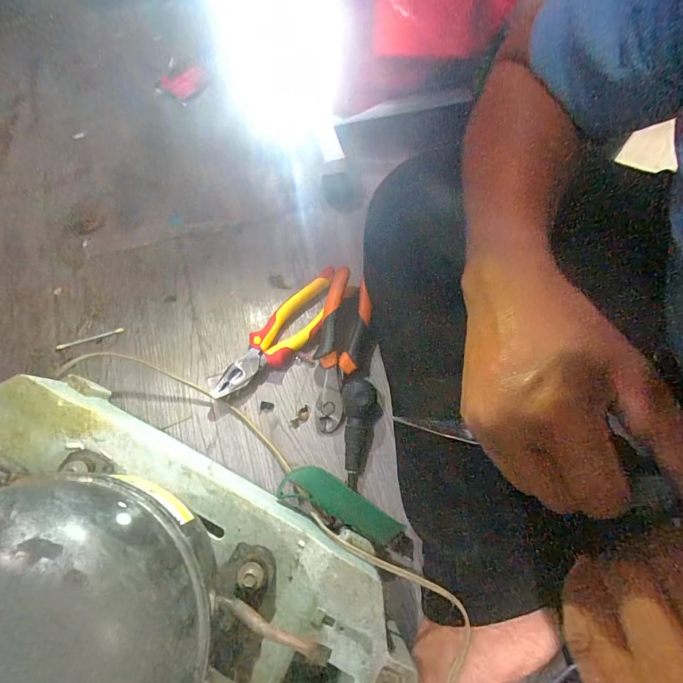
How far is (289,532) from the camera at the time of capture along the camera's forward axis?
320mm

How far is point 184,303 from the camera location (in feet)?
1.522

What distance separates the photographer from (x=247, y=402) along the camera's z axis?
42.1cm

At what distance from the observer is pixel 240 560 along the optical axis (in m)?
0.299

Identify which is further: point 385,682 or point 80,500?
point 385,682

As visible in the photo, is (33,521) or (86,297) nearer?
(33,521)

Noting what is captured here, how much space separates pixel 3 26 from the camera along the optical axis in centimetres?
55.5

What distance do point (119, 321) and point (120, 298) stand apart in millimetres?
33

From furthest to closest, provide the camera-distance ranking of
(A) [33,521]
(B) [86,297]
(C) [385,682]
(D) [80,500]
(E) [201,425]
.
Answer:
(B) [86,297], (E) [201,425], (C) [385,682], (D) [80,500], (A) [33,521]

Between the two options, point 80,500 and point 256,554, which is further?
point 256,554

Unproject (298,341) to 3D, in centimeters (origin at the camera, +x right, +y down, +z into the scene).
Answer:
(-4.9, 0.0, 42.7)

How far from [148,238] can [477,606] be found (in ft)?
1.734

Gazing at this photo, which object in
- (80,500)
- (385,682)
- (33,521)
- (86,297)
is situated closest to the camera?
(33,521)

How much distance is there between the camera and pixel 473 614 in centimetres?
32.5

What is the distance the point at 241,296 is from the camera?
17.95 inches

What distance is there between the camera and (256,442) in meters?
0.415

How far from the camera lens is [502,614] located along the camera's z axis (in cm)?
32.4

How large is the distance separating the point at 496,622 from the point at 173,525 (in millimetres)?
288

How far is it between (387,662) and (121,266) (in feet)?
1.620

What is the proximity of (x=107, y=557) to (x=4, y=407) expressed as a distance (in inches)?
9.53

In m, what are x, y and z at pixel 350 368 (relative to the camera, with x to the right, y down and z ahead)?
(0.010, 0.030, 0.419)

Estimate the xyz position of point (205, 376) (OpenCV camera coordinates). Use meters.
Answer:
(-0.156, 0.040, 0.431)

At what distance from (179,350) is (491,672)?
0.430 meters
